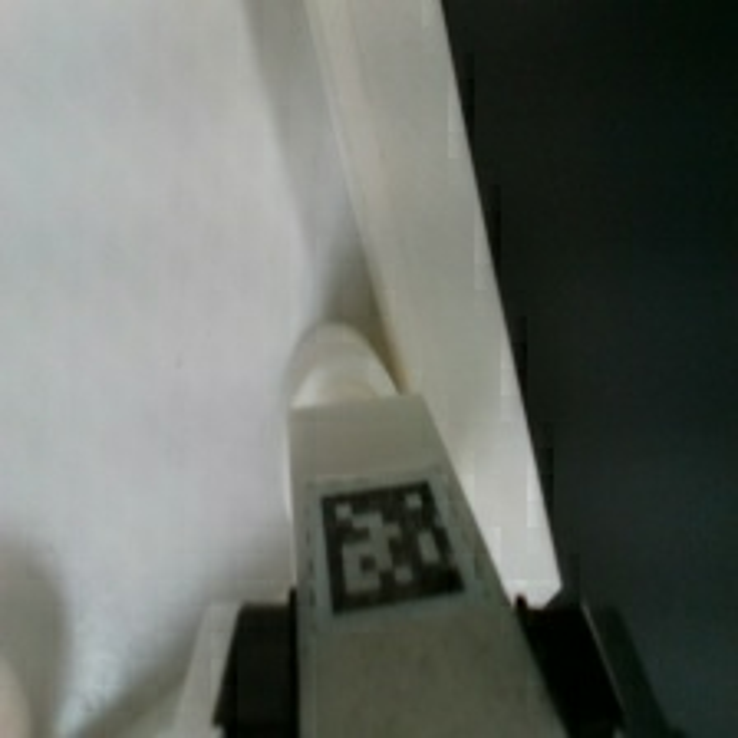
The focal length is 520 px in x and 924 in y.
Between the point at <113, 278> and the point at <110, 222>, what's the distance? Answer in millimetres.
8 millimetres
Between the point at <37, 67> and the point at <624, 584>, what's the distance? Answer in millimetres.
198 millimetres
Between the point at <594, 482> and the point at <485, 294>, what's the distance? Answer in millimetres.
71 millimetres
